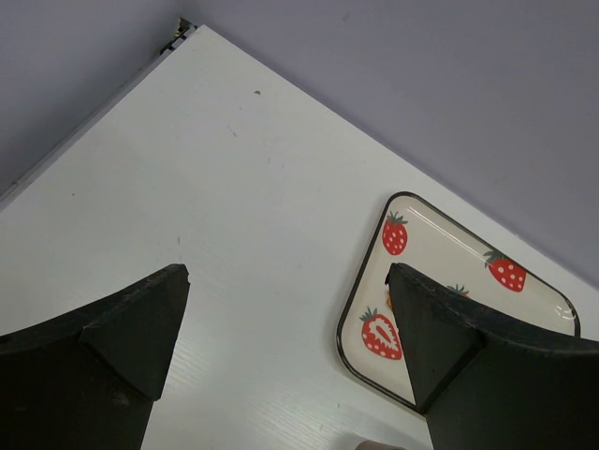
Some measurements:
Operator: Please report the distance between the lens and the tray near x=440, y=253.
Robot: 19.9 in, roughly.
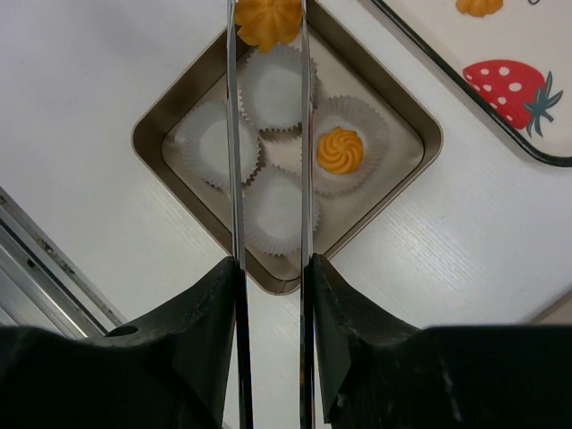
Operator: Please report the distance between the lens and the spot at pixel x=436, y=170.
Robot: 12.2 in, roughly.
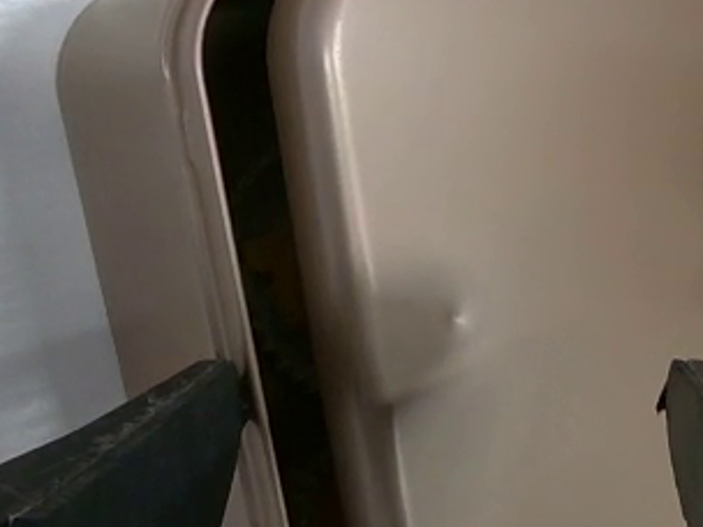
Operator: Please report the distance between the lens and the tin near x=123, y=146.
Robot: 6.4 in, roughly.
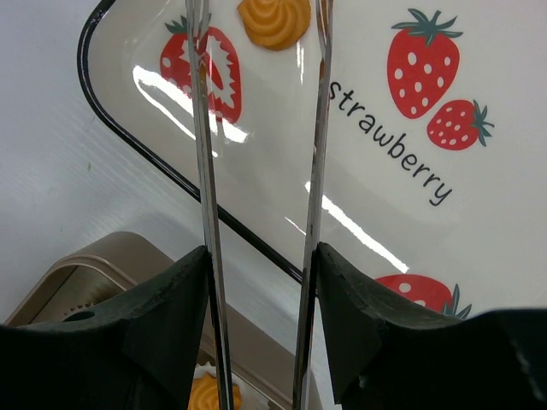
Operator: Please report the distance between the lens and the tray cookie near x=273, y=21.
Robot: 7.4 in, roughly.
